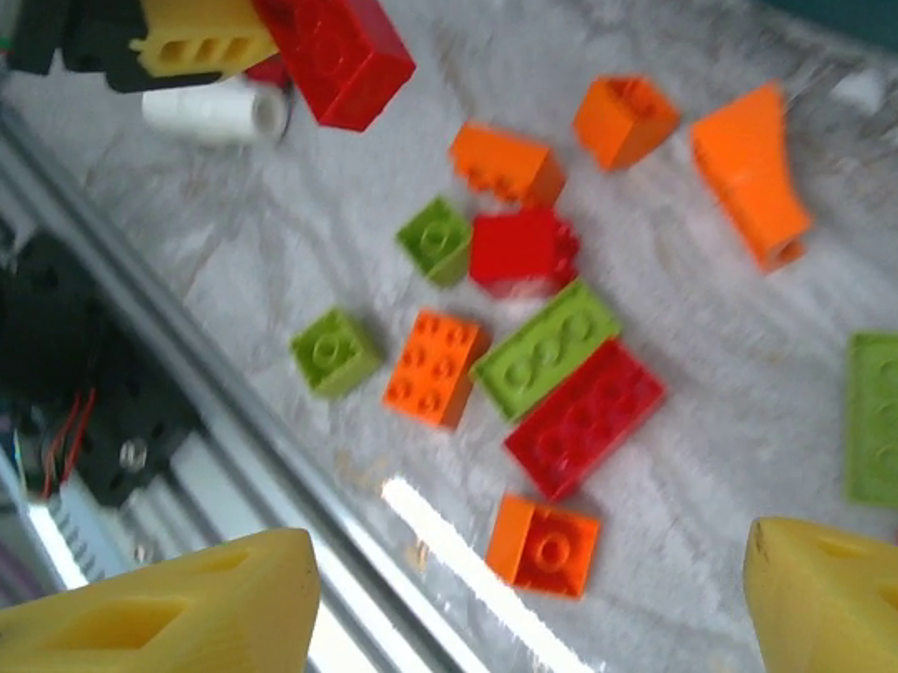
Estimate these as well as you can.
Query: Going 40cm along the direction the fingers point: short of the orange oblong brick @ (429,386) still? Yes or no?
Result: No.
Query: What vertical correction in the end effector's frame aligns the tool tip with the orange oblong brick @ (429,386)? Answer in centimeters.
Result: Down 8.2cm.
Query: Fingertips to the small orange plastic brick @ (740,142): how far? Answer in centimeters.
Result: 21.5cm.
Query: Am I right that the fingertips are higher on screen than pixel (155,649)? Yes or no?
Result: Yes.
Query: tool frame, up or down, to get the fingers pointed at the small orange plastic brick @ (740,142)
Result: Up.
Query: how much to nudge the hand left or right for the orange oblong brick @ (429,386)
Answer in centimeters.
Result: Left 4.2cm.
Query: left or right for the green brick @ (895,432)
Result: Right.
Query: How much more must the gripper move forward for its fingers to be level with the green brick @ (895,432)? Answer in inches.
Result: 4.8in.
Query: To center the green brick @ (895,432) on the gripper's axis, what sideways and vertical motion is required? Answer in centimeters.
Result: Right 13.5cm, down 6.9cm.
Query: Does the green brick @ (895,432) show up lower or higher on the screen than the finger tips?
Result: Higher.
